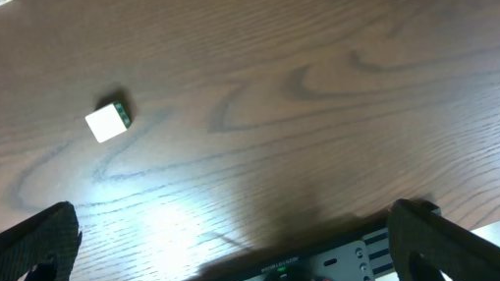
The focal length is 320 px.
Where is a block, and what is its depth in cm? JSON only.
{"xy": [109, 121], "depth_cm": 31.3}
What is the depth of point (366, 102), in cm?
36.8
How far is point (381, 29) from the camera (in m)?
0.359
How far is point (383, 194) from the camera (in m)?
0.385
